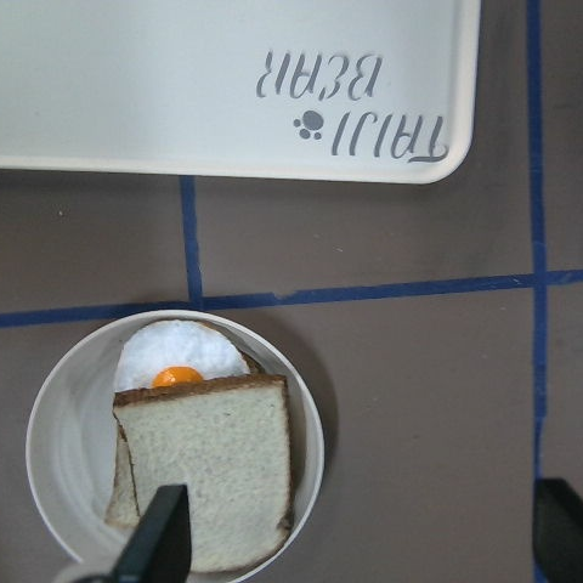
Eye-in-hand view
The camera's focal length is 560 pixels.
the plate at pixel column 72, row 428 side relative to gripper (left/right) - Left
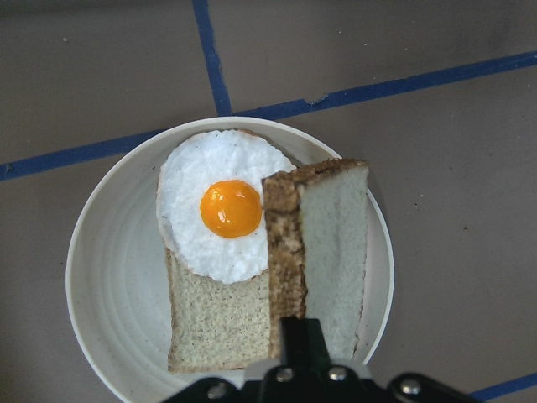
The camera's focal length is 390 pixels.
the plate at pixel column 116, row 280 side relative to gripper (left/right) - Left
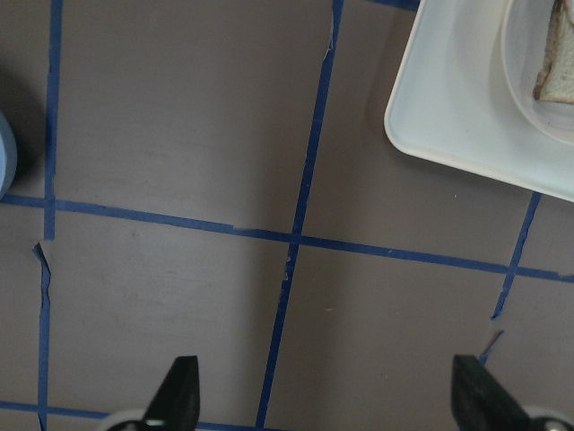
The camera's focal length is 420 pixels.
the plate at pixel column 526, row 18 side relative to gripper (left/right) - Right
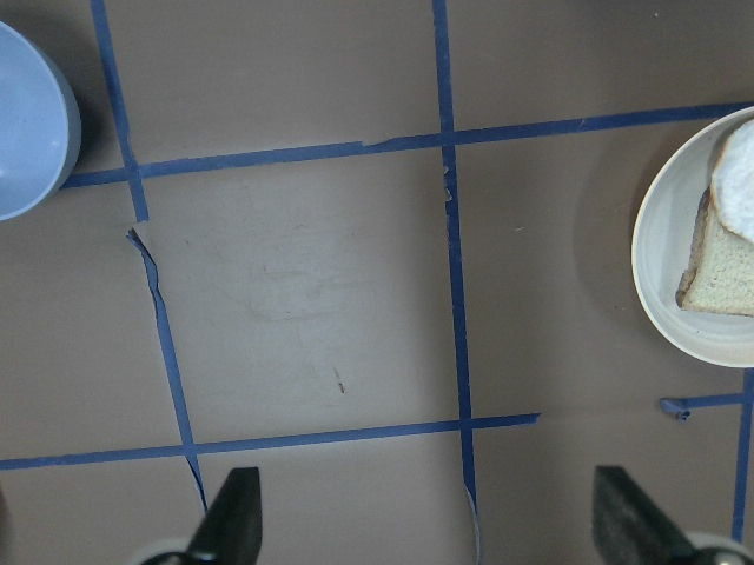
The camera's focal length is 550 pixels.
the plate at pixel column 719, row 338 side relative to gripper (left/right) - Right
